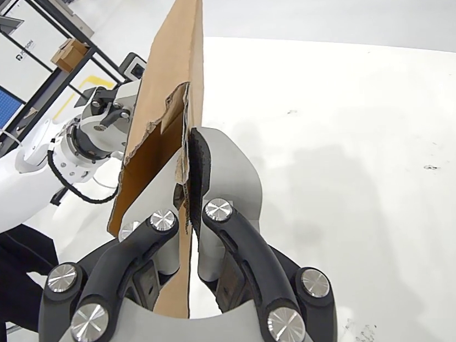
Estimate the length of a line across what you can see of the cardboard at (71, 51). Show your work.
Physical size ≈ 16.2 cm
Edges: (60, 68), (79, 41)
Size in pixels = √((79 − 60)² + (68 − 41)²) = 33 px
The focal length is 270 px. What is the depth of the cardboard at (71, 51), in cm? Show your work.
Depth = focal length × physical size ÷ size in pixels = 270 × 16.2 ÷ 33 = 132.5 cm
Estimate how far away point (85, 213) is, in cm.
55.9
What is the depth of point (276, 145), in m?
0.362
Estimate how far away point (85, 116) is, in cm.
29.5
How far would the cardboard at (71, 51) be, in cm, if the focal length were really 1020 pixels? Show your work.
Depth = focal length × physical size ÷ size in pixels = 1020 × 16.2 ÷ 33 = 500.7 cm
